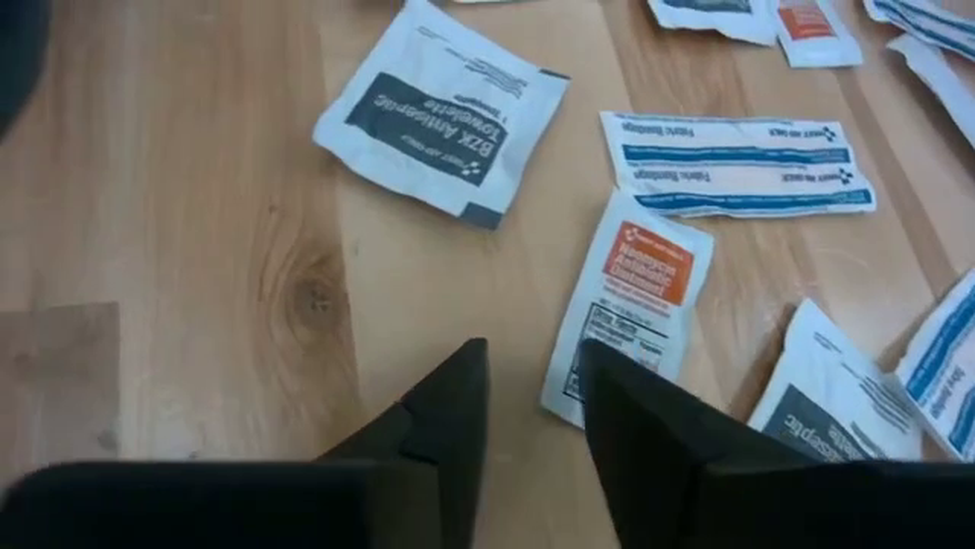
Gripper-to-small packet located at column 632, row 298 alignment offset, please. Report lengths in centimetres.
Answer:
2.6 to the right; 0.8 up
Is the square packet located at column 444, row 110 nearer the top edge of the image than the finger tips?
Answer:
yes
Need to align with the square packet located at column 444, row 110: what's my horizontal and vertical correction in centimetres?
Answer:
2.2 to the left; 5.3 up
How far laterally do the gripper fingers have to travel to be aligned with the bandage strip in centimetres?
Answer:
6.6 to the right
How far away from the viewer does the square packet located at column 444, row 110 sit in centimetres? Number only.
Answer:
12.5
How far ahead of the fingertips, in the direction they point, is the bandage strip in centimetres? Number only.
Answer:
5.7
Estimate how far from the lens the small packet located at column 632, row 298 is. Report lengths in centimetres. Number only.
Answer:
12.6
